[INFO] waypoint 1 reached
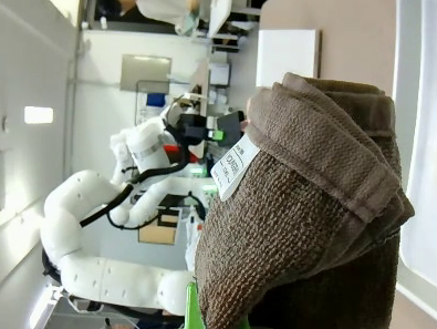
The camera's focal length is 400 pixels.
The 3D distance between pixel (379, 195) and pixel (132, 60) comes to 18.7 ft.
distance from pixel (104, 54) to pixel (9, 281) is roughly 10.9 ft
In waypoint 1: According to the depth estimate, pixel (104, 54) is 17.8 ft from the camera.
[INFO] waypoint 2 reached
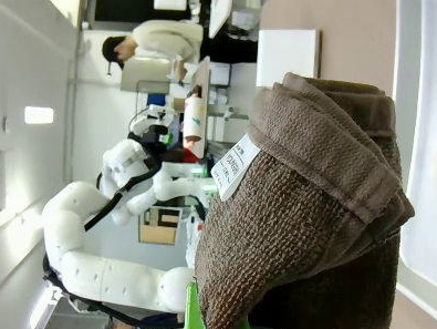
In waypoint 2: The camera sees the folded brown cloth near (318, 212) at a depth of 0.4 ft.
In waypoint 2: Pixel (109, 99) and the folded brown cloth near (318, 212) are 18.5 ft apart.
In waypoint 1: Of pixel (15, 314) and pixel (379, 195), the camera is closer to pixel (379, 195).
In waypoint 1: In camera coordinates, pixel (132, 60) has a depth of 18.0 ft.
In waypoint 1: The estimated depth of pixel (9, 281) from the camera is 12.0 ft.
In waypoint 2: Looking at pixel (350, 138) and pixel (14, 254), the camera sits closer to pixel (350, 138).
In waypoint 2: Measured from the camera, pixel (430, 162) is 1.3 ft away.
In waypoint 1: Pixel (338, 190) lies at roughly 0.4 ft from the camera.
